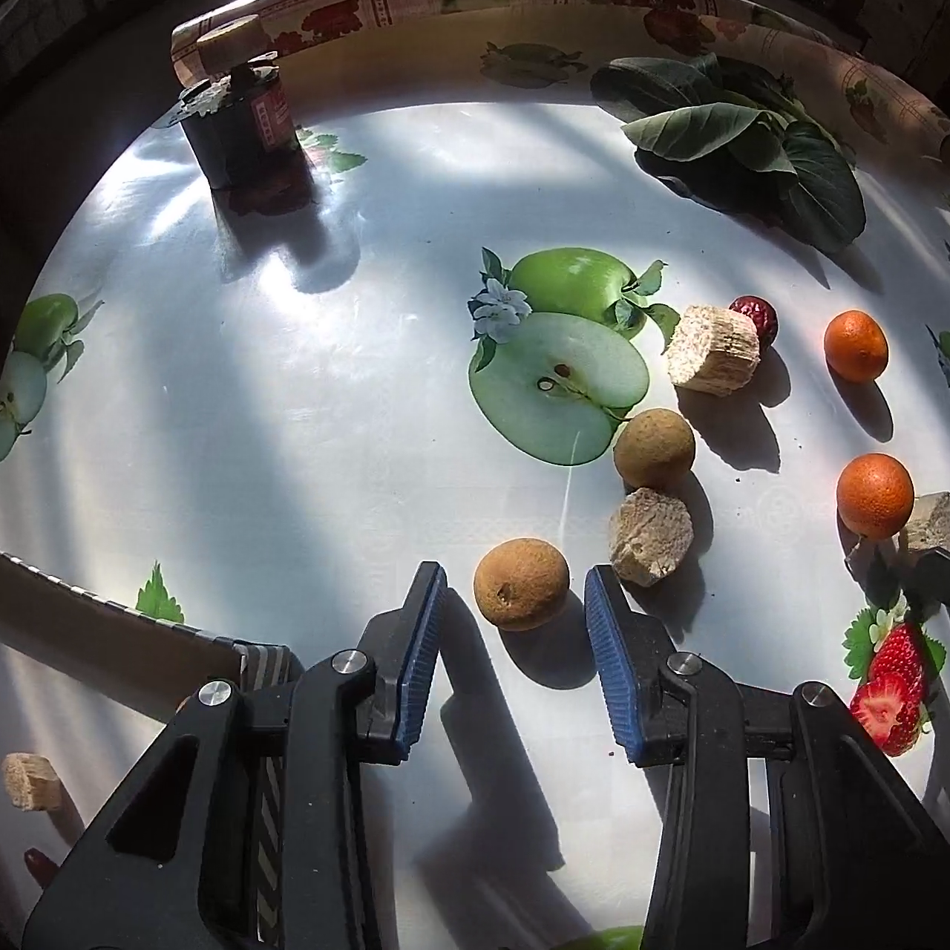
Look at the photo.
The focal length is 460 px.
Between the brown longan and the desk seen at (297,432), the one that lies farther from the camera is the desk.
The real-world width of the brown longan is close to 2.5 cm.
